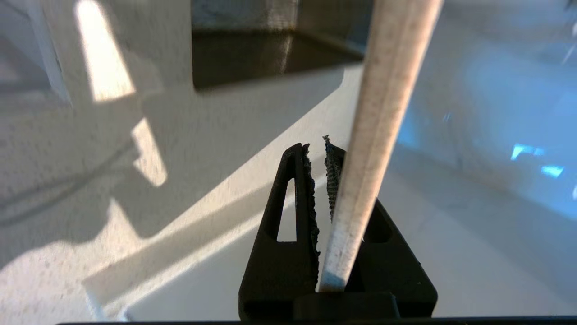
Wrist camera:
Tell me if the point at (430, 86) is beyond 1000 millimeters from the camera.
no
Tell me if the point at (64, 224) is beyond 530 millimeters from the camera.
no
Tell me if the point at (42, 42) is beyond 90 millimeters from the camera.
yes
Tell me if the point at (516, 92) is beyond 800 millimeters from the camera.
no
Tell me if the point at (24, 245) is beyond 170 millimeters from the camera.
yes
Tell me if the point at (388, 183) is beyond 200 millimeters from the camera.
yes
